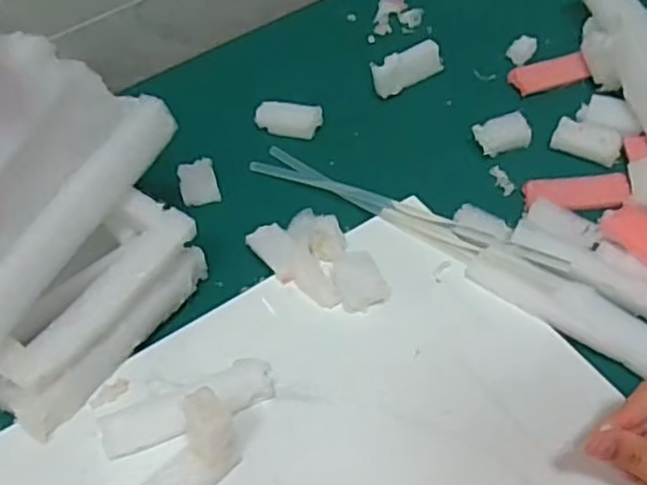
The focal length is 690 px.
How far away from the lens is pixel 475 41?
0.655 m

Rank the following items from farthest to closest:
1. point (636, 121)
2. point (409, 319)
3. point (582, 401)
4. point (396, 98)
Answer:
point (396, 98) > point (636, 121) > point (409, 319) > point (582, 401)

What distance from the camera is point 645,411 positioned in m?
0.371

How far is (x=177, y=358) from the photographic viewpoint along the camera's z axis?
0.466 meters

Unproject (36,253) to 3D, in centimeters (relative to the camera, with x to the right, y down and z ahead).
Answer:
(-16.9, 0.8, 41.1)

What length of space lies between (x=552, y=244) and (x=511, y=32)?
26.1 cm

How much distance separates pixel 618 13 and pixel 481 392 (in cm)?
36.4

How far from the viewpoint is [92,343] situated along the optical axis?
441 millimetres

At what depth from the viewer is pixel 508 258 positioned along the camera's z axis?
1.592 feet

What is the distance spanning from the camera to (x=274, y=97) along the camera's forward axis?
0.622 meters

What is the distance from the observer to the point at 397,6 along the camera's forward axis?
0.697 meters

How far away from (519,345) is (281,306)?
166 millimetres

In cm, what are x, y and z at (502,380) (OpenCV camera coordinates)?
(11.7, 9.1, 44.0)

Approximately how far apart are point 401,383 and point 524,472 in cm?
9.3

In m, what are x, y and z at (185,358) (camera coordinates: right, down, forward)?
(-0.094, 0.080, 0.466)

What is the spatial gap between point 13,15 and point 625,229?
0.512m

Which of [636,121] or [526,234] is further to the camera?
[636,121]

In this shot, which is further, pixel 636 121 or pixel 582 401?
pixel 636 121

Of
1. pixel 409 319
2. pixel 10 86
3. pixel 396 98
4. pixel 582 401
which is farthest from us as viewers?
pixel 396 98

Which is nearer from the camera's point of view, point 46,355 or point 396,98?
point 46,355

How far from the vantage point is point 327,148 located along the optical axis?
0.591 m

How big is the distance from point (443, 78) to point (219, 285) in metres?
0.284

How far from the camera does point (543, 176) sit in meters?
0.553
